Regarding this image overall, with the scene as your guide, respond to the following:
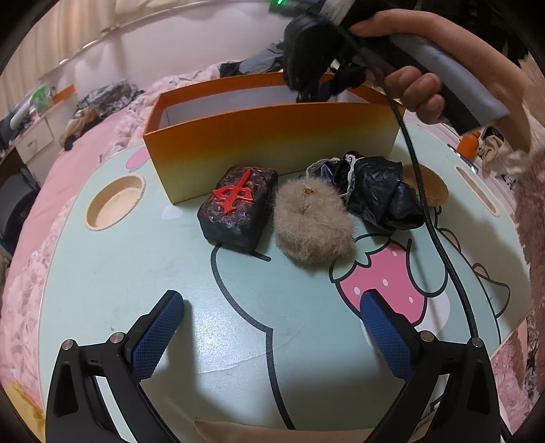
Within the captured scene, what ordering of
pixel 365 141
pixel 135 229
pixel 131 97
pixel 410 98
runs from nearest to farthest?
pixel 410 98, pixel 135 229, pixel 365 141, pixel 131 97

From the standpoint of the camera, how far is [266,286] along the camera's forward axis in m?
0.119

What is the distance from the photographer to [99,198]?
17.7cm

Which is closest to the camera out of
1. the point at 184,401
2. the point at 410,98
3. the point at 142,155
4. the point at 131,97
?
the point at 184,401

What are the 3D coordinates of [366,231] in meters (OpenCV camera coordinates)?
(0.068, 0.000, 0.142)

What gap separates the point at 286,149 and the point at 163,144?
9.2cm

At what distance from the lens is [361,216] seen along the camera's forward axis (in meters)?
0.144

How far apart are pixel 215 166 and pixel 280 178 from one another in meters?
0.057

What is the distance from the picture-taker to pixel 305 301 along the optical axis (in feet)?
0.371

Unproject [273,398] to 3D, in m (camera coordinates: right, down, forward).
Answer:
(0.000, 0.082, 0.080)

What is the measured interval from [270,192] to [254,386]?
0.375 ft

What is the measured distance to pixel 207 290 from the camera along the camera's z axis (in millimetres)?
117

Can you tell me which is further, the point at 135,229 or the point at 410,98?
the point at 135,229

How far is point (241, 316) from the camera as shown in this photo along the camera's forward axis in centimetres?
10.8

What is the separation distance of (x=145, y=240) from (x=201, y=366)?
9.9 cm

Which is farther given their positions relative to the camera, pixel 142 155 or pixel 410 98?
pixel 142 155

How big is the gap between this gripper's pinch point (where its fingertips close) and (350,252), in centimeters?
5.6

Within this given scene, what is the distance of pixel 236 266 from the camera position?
0.415ft

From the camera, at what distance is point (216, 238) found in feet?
0.417

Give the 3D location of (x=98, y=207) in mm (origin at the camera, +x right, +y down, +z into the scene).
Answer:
(-195, -28, 175)

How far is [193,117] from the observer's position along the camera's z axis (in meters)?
0.214

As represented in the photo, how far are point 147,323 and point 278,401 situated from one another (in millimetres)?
72

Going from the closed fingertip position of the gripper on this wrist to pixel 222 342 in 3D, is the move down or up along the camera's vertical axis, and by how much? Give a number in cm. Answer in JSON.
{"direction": "down", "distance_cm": 2.4}

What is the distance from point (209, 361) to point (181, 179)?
12.6cm

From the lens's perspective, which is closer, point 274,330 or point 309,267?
point 274,330

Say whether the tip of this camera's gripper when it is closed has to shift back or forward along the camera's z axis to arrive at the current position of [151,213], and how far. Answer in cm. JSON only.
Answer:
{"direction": "forward", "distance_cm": 2.4}

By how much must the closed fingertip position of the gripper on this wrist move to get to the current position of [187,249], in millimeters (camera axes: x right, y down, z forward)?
(-57, -23, 3)
